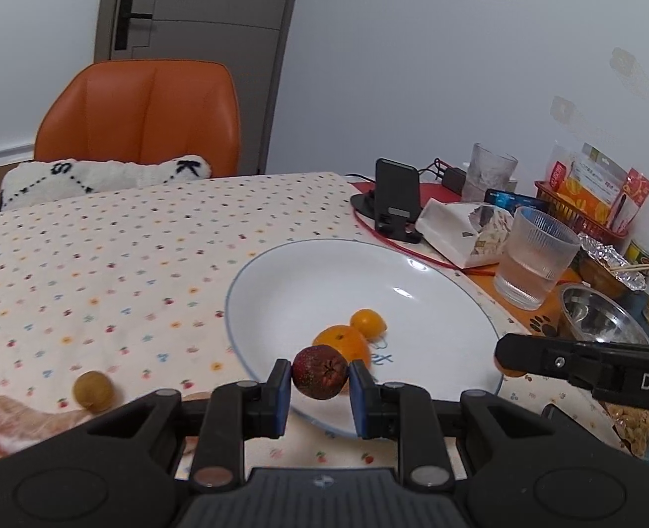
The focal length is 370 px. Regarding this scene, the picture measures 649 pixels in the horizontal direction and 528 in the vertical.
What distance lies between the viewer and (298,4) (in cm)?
142.3

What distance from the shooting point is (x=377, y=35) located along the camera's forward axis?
1091 mm

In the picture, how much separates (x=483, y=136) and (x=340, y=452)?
0.894 m

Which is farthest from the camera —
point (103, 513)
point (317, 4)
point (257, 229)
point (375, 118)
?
point (317, 4)

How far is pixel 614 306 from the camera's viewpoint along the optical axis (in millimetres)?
344

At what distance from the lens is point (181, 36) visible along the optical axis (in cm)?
128.5

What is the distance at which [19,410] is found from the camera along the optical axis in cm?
15.1

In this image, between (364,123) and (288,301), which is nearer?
(288,301)

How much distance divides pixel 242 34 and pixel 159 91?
101.1cm

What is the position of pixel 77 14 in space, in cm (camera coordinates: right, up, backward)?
(-98.3, 101.8, -97.2)

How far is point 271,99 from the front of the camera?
1702 mm

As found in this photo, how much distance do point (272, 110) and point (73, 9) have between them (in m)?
1.105

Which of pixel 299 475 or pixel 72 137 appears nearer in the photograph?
pixel 299 475

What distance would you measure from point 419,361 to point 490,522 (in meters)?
0.238

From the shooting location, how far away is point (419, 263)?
1.095ft

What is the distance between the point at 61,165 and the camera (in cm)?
57.7

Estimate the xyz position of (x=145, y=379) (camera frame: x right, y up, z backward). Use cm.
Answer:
(-11.7, -7.4, -21.3)

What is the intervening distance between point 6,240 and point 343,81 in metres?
1.253

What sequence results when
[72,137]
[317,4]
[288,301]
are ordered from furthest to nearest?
[317,4] > [72,137] > [288,301]

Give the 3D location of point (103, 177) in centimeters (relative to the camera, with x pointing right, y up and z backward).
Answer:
(-42.2, 17.0, -60.5)

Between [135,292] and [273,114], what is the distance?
165.8 centimetres

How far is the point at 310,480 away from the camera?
58mm

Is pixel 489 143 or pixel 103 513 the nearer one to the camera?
pixel 103 513
